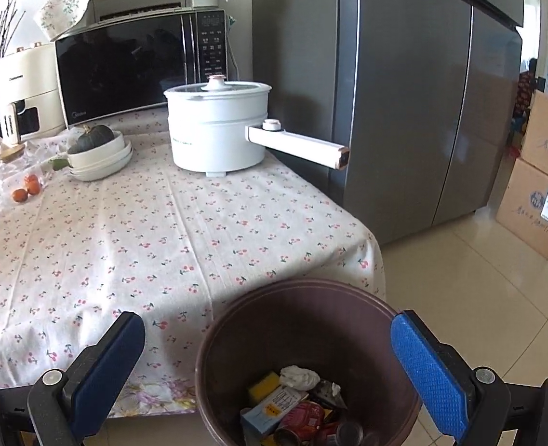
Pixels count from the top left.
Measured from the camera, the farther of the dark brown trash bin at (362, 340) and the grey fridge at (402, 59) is the grey fridge.
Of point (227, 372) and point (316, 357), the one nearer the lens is point (227, 372).
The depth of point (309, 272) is 39.7 centimeters.
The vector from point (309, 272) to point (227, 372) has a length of 18.2 centimeters.
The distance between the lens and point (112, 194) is 54.1 centimeters.
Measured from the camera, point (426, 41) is 52.9 centimeters away.
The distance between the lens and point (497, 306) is 66.6 centimeters.
